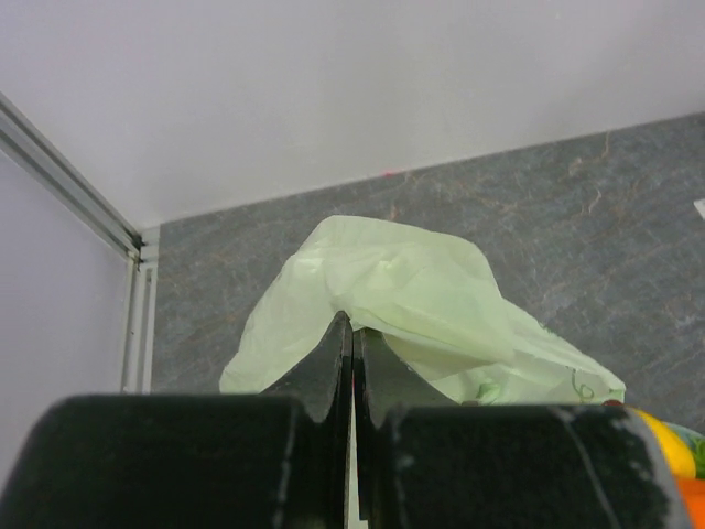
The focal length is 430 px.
Is the spot at pixel <130, 289> nearer the camera than the spot at pixel <155, 108>, or is it the reverse?
A: the spot at pixel <130, 289> B: the spot at pixel <155, 108>
B
Is the spot at pixel <67, 236> nearer the camera than the spot at pixel <125, 68>, or is it the reverse?
A: the spot at pixel <125, 68> B: the spot at pixel <67, 236>
A
Is the spot at pixel <24, 185> nearer the camera than the spot at pixel <271, 191>, or is it the reverse?
A: the spot at pixel <24, 185> B: the spot at pixel <271, 191>
A
distance from camera to the spot at pixel <652, 240>?
A: 789 millimeters B: 1144 millimeters C: 375 millimeters D: 543 millimeters
D
Roughly how far is the spot at pixel <652, 240> from the spot at pixel <155, 108> in the actual scene?
A: 206 millimeters B: 358 millimeters C: 624 millimeters D: 118 millimeters
C
